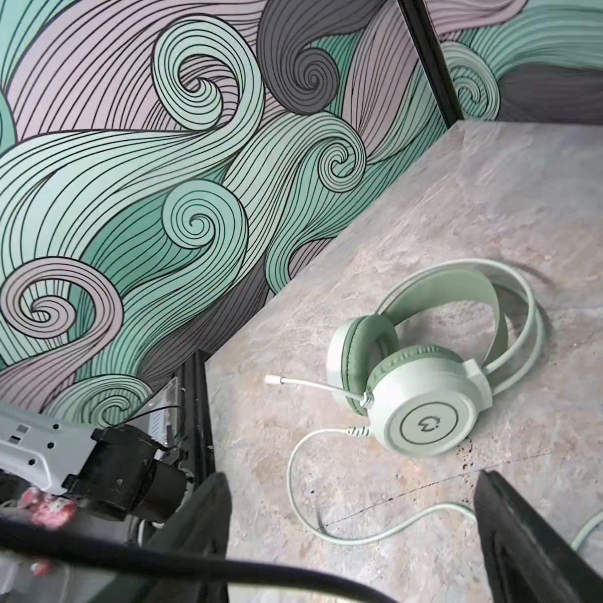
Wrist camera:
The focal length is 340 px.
**Question:** What's the left-right separation from the fingertips to the ear cup located at (370, 337)? Measure in mm.
**Answer:** 23 millimetres right

**Question:** After going 500 millimetres forward, am I still short of the ear cup located at (370, 337)?
**Answer:** no

